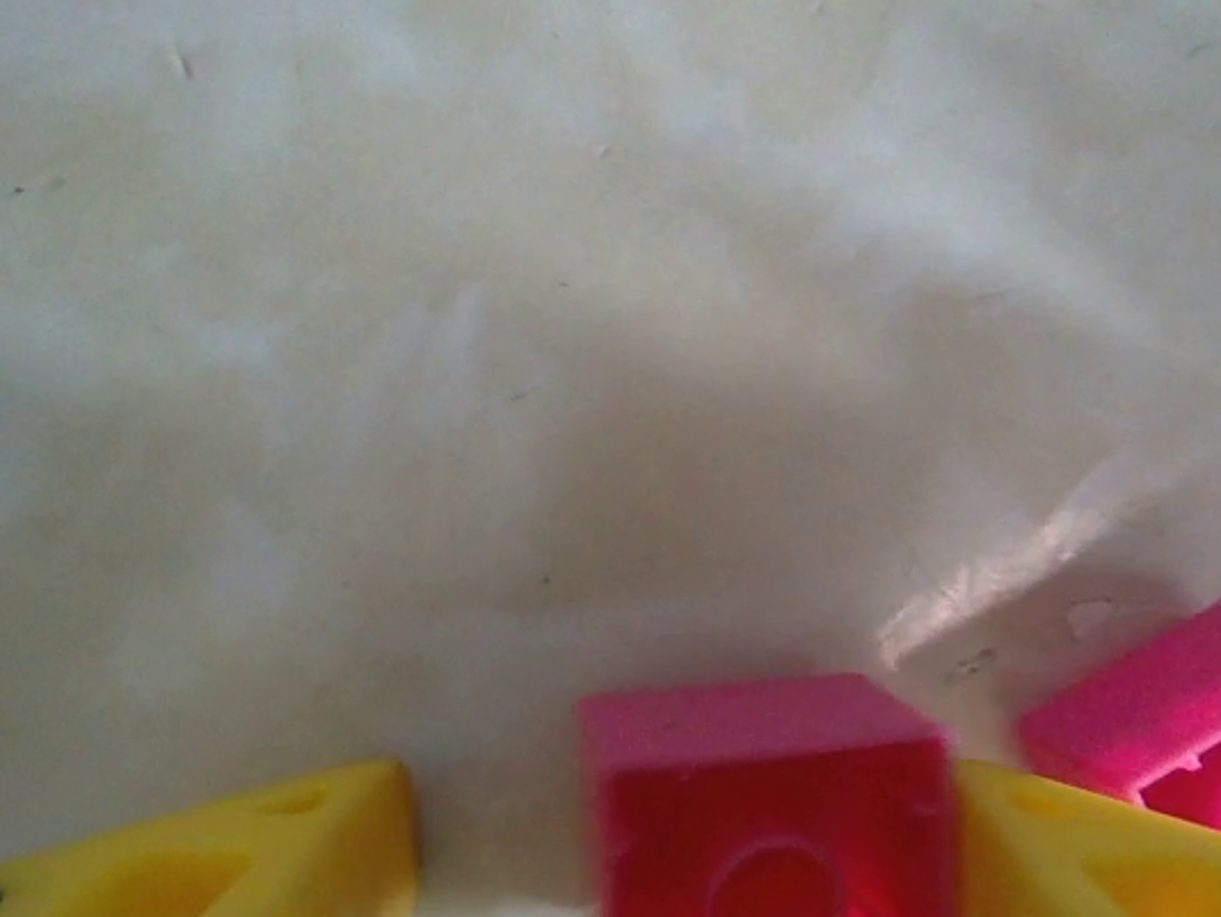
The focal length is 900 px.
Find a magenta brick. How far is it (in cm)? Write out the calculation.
Position in the image: (767, 835)
Edge pixels: (599, 860), (953, 841)
Size in the image = √((953 - 599)² + (860 - 841)²) = 355 px
Physical size ≈ 3.3 cm
Distance = focal length × physical size / size in the image = 900 × 3.3 / 355 = 8.4 cm
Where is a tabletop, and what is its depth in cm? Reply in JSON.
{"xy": [517, 330], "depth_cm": 9.4}
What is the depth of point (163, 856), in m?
0.070
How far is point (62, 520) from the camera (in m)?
0.087
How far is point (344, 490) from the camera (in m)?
0.091
